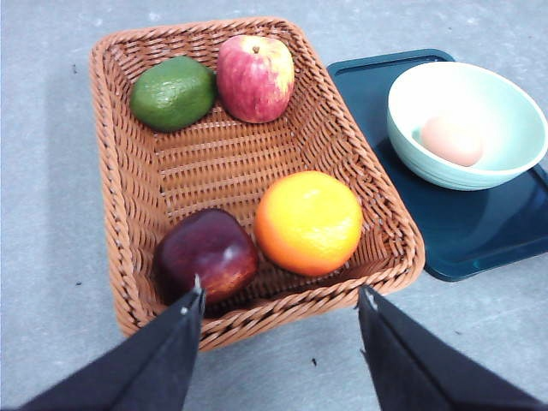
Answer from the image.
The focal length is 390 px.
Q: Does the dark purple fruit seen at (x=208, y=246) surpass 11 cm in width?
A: No.
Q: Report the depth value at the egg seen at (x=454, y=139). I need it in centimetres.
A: 35.6 cm.
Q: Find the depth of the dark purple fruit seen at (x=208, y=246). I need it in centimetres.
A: 23.8 cm.
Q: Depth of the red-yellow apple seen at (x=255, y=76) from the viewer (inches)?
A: 12.7 in.
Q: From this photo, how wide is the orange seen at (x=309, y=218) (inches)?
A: 2.9 in.
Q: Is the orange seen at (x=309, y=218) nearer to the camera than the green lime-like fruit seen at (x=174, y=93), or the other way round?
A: The orange.
